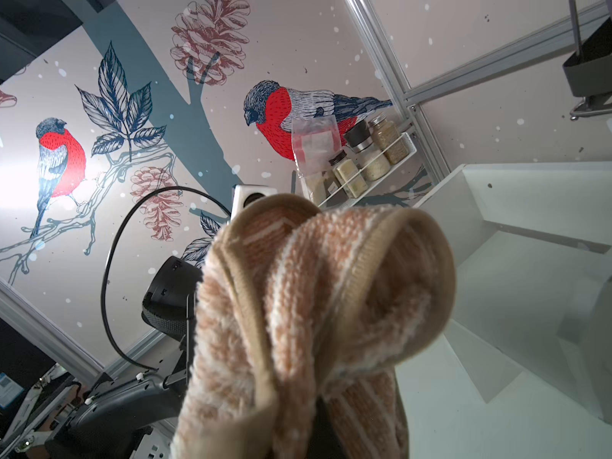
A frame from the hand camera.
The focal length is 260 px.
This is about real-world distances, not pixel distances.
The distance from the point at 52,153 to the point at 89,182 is 3.4in.
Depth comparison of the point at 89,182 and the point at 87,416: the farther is the point at 89,182.
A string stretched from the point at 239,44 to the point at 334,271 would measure 26.8in.
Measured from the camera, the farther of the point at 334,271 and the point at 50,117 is the point at 50,117.
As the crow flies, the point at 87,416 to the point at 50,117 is 21.6in.
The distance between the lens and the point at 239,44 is 23.1in.
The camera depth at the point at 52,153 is 19.9in.
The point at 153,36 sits 21.0in from the camera.
